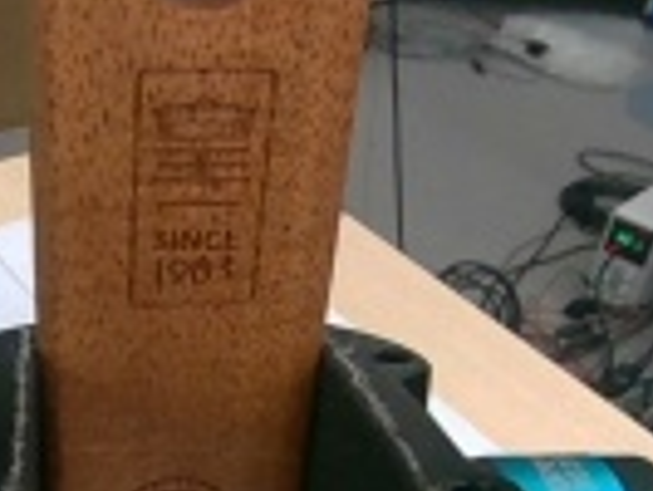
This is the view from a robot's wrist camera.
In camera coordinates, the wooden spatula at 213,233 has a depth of 89 millimeters.
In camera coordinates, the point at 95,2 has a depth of 83 millimeters.
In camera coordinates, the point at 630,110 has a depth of 2461 millimeters.
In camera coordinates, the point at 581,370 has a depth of 1629 millimeters.
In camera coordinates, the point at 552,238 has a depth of 1979 millimeters.
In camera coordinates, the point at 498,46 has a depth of 2686 millimeters.
